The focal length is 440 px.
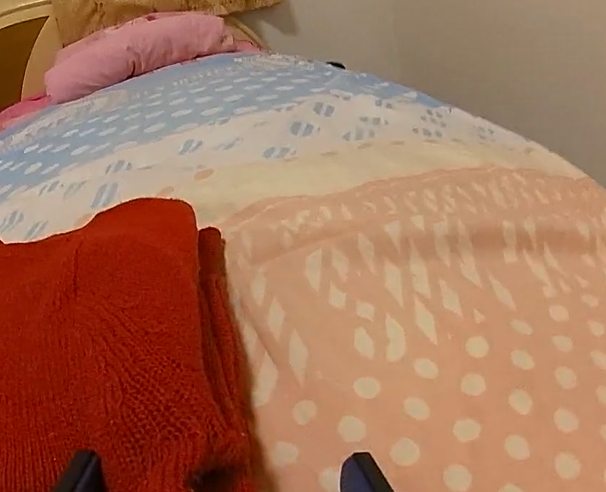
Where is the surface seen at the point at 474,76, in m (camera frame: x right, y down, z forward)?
(0.645, -0.648, 1.463)

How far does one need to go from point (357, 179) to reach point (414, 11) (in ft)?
5.52

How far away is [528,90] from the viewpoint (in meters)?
1.23

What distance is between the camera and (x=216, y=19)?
1.17 m

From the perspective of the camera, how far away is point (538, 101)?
120.8 centimetres

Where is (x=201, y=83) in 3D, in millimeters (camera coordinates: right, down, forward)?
(-168, -300, 744)

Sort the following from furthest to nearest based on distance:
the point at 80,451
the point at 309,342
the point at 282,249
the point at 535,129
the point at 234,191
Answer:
the point at 535,129, the point at 234,191, the point at 282,249, the point at 309,342, the point at 80,451

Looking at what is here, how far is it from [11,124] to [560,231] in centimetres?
128.8

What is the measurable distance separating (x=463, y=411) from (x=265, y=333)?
88 millimetres

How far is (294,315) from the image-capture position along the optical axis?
191mm

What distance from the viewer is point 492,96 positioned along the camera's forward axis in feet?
4.65

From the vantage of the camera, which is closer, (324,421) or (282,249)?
(324,421)

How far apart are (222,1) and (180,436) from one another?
175.3cm

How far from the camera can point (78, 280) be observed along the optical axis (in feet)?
0.54

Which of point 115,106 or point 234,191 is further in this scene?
point 115,106

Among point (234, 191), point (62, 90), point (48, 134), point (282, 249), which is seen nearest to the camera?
point (282, 249)

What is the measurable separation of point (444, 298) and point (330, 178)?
0.14m

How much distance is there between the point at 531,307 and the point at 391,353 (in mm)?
74

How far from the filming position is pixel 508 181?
11.92 inches

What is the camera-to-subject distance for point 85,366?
0.12 m

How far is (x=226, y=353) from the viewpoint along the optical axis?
0.16 meters

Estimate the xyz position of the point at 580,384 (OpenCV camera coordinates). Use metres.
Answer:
(0.110, 0.045, 0.140)

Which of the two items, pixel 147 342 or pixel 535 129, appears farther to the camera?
pixel 535 129
